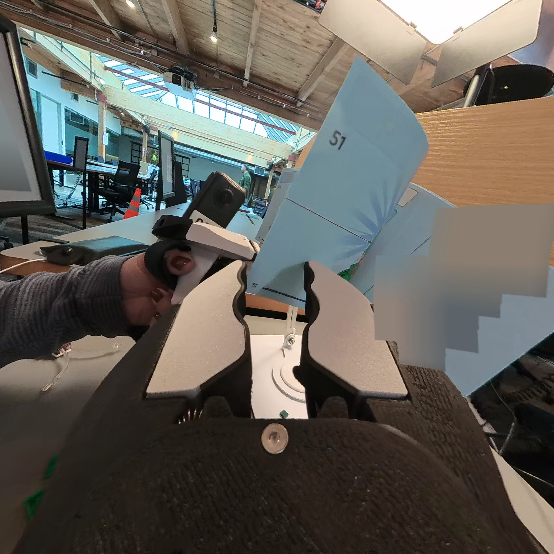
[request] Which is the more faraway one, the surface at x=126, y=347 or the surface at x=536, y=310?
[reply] My answer is the surface at x=126, y=347.
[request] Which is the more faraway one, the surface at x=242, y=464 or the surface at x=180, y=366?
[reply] My answer is the surface at x=180, y=366.
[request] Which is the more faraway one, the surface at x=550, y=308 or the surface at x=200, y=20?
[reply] My answer is the surface at x=200, y=20.
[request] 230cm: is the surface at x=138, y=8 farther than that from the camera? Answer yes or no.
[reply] yes
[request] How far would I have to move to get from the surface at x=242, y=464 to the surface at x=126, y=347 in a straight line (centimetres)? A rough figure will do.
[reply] It's about 36cm.
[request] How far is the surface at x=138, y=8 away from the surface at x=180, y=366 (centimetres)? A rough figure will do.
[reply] Around 637cm, point to point.
